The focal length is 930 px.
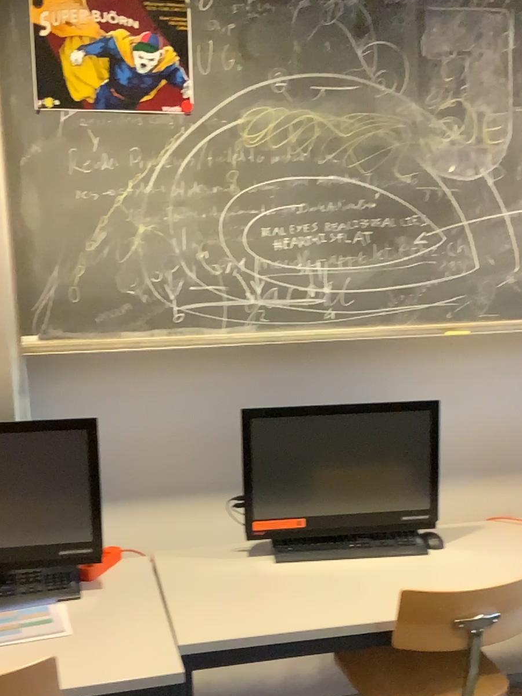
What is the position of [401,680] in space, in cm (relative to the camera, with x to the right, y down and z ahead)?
(36, 86, 234)

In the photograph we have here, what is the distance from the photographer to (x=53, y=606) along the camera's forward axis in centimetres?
230

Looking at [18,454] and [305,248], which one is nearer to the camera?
[18,454]

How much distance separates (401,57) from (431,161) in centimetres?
31

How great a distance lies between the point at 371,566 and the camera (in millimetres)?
2443

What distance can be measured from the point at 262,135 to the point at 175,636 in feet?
4.59

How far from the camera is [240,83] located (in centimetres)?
264

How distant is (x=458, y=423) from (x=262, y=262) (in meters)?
0.95

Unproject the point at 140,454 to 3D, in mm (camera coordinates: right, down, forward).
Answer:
(-382, 335, 2933)

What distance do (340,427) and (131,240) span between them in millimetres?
789

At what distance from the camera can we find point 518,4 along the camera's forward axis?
2.78 metres

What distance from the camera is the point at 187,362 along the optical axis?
2.92m

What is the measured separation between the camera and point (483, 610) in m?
2.15

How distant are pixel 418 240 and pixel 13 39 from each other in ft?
4.12

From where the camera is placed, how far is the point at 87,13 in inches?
100

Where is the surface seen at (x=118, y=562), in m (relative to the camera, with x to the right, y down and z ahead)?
(-0.40, 0.60, 2.58)

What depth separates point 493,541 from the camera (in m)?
2.71

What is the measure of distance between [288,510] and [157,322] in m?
0.66

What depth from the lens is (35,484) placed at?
2402 millimetres
